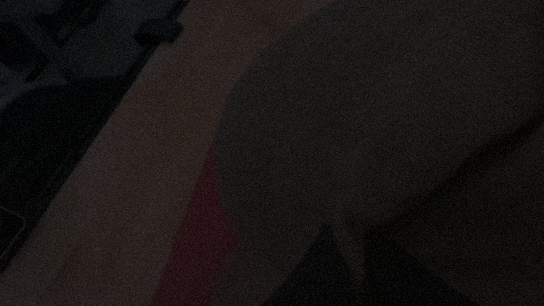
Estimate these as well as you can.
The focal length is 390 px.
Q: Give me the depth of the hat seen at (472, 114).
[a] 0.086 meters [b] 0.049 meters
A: a
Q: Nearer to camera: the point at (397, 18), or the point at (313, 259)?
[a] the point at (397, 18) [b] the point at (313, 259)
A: b
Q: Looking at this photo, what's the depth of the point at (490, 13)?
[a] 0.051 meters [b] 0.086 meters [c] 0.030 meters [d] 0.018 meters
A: b
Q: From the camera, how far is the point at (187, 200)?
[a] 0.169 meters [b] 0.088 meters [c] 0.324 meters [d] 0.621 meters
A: c
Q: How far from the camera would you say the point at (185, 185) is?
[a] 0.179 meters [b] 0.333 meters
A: b
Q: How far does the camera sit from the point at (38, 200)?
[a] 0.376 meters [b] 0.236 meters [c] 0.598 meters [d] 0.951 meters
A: a
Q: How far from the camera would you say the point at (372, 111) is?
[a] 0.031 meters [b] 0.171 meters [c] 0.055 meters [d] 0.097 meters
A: d
